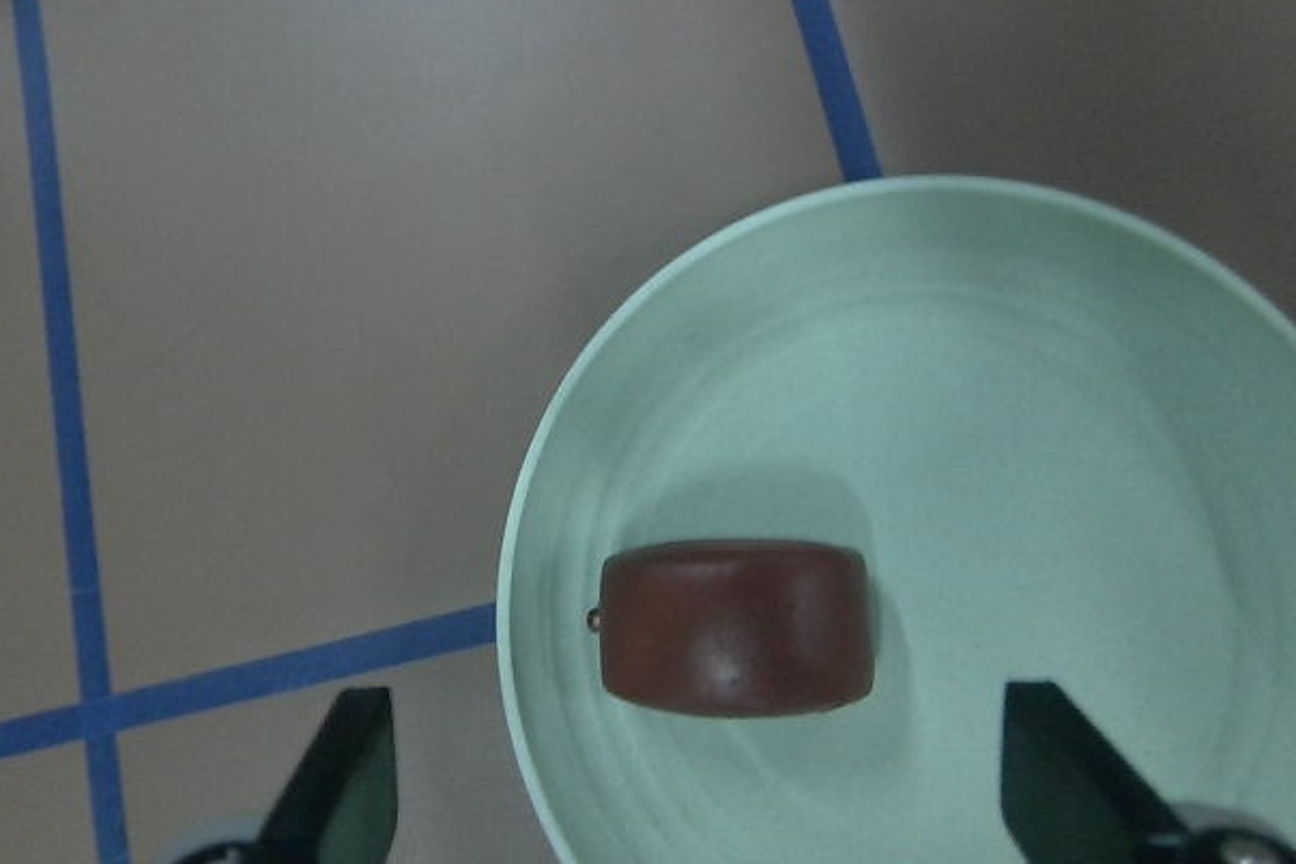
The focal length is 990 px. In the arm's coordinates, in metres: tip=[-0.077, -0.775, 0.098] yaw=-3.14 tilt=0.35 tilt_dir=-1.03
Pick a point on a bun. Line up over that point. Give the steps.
Bun: pixel (738, 628)
Spot straight below the gripper: (719, 669)
Offset right in the picture ≈ 0.004 m
Offset up in the picture ≈ 0.008 m
Picture right, in the arm's axes = (cos(yaw), sin(yaw)) = (cos(-3.14), sin(-3.14)) = (-1.000, -0.002)
Picture up, in the arm's axes = (-sin(yaw), cos(yaw)) = (0.002, -1.000)
Move = offset right × picture right + offset up × picture up = 0.004 × (-1.000, -0.002) + 0.008 × (0.002, -1.000) = (-0.004, -0.008) m
Target = tip + move = (-0.077, -0.775) + (-0.004, -0.008) = (-0.081, -0.783) m
Distance to move = √((-0.004)² + (-0.008)²) = 0.009 m
Lined up to begin with (within 0.02 m)? 0.009 < 0.02, so yes
